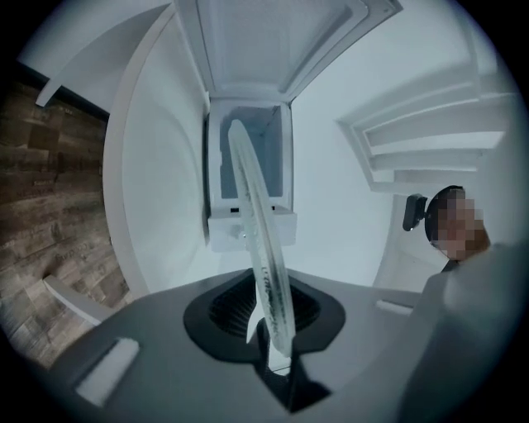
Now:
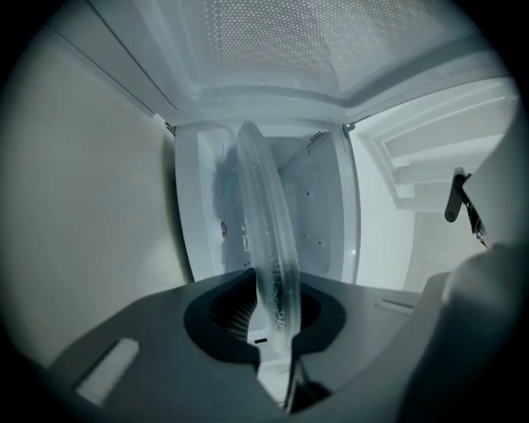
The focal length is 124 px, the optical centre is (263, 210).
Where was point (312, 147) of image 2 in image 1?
[274, 115]
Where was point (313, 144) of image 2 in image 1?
[275, 113]
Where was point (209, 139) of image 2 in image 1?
[225, 106]
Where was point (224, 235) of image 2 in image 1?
[223, 161]
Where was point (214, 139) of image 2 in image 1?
[227, 106]
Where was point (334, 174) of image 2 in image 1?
[280, 124]
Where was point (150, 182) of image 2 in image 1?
[200, 117]
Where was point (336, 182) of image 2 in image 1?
[281, 127]
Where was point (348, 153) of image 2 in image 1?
[289, 115]
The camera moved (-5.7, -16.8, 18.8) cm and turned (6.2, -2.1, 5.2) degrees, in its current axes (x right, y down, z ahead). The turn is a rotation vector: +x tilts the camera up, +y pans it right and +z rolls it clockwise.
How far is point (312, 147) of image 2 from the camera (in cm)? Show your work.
In image 1: (274, 115)
Lens distortion: too large to triangulate
Depth ~ 19.1 cm
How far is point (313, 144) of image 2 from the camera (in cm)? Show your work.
In image 1: (275, 113)
Lens distortion: too large to triangulate
Depth ~ 18.3 cm
